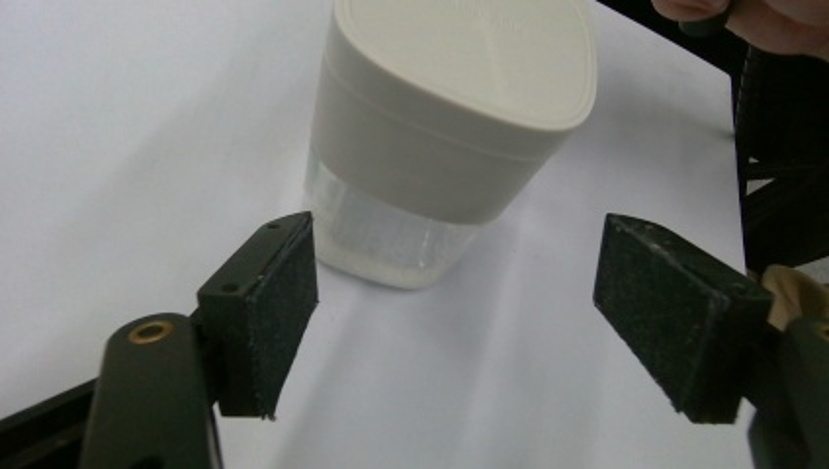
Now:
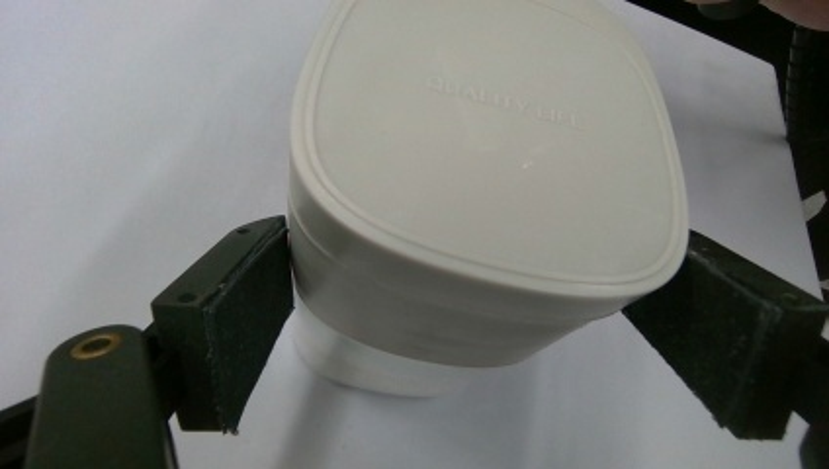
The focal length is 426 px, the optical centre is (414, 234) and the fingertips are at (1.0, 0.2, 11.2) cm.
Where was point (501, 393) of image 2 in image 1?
[475, 289]
